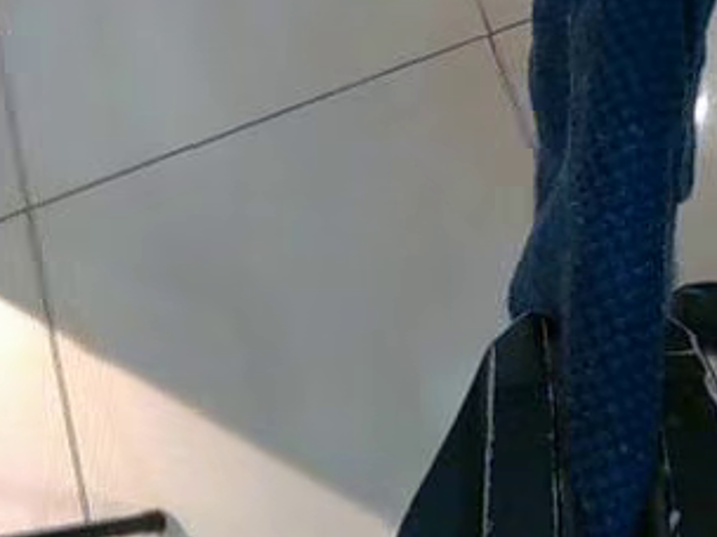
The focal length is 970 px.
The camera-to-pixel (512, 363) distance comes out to 8.5 cm.
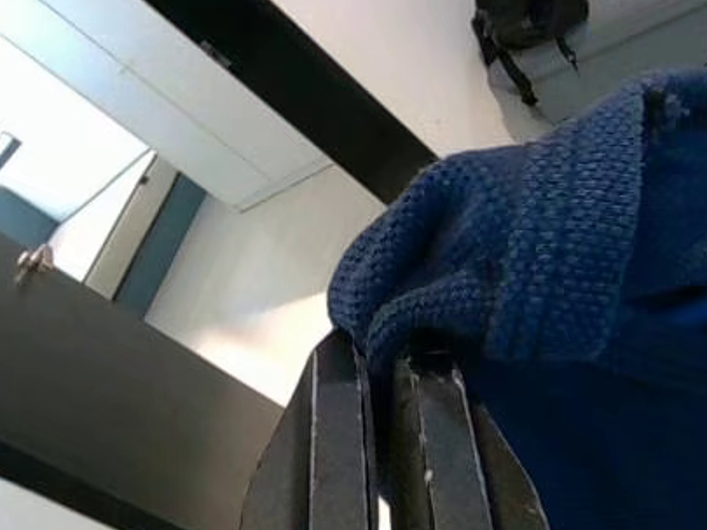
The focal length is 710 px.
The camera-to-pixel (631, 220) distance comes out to 7.6 cm.
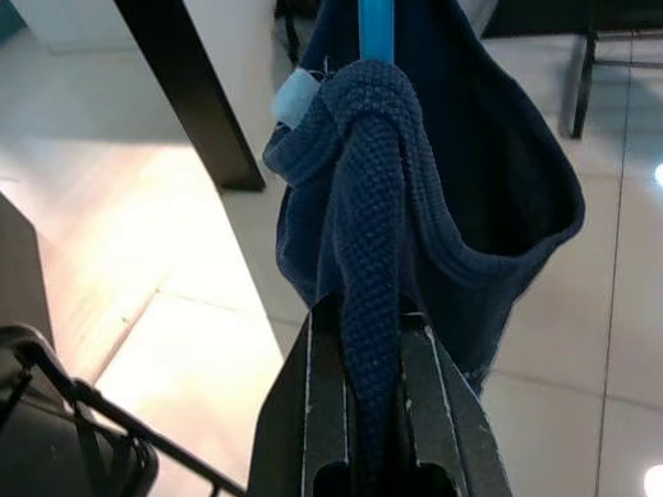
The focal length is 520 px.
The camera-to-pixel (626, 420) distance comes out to 82.0 cm.
